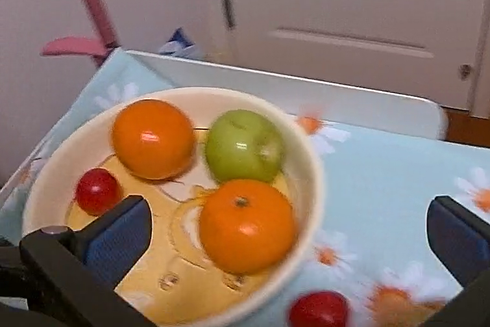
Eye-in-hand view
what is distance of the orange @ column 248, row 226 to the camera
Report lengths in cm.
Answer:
~25.6cm
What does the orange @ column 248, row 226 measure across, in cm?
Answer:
~5.5cm
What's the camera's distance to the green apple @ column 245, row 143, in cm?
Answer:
~30.0cm
